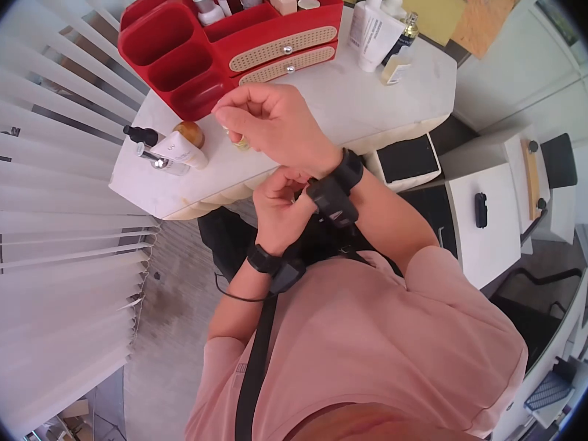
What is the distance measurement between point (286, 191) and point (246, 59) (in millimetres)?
234

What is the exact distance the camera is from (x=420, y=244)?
0.310 metres

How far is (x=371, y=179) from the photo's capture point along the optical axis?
0.290m

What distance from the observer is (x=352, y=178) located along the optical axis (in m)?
0.256

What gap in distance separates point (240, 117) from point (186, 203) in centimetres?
26.2

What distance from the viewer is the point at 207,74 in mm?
317

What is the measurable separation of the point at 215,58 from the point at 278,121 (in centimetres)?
19.2

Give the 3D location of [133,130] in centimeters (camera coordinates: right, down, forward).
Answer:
(-25.8, -14.6, 27.5)

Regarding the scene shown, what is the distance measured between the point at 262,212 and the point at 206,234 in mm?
425

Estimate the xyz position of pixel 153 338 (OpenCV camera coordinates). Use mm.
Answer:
(-843, 726, 1035)

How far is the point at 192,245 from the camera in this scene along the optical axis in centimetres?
110.8

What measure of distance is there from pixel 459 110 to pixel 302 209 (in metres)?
1.310

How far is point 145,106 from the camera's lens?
402 millimetres

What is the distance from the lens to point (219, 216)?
2.077 ft

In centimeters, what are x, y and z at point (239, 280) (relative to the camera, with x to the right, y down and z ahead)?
(-9.4, 10.4, 37.1)

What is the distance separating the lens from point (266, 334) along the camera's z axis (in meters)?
0.300

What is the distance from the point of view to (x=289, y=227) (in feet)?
1.007
